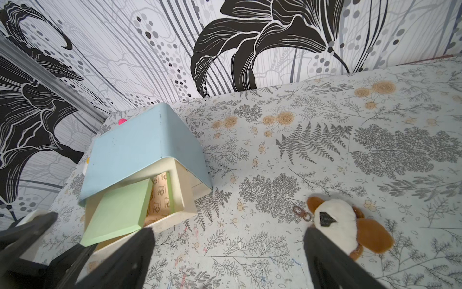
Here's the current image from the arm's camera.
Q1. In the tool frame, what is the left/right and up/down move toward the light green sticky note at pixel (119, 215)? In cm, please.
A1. left: 15.3 cm; down: 9.4 cm

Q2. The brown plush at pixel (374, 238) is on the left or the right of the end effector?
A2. right

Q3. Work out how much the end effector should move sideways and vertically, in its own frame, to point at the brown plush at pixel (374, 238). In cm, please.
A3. right: 19.8 cm; down: 11.8 cm

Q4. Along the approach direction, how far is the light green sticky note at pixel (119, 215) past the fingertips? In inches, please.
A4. approximately 3.8 in

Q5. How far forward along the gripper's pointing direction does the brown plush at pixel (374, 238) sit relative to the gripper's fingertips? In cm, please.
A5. approximately 8.3 cm

